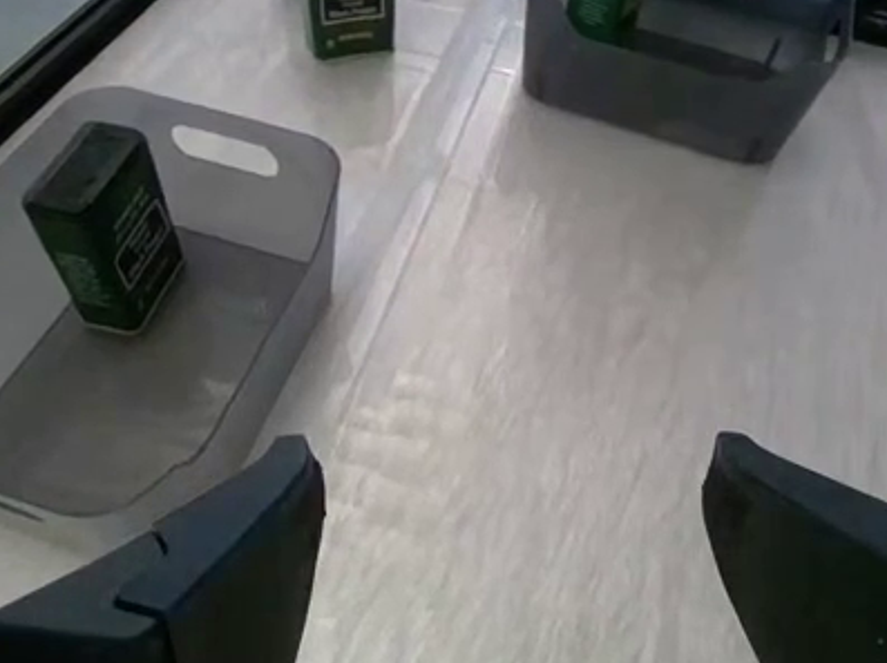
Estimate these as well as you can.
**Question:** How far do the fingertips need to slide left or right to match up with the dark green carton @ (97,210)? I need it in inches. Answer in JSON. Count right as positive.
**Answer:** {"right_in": -6.6}

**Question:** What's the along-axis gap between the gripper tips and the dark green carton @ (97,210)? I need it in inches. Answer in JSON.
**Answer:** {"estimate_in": 9.2}

